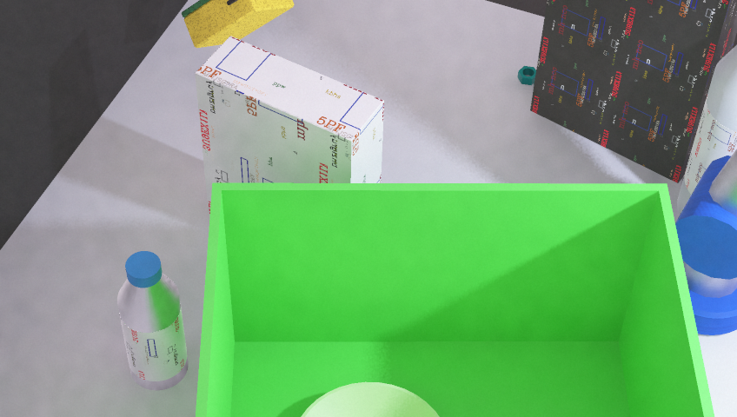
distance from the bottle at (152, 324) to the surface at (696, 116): 0.58 m
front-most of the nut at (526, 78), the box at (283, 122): The box
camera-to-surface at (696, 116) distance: 1.41 m
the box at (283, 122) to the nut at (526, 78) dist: 0.39 m
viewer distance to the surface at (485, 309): 1.31 m
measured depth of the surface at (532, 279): 1.27 m
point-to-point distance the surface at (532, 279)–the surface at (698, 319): 0.18 m
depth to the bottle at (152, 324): 1.23 m
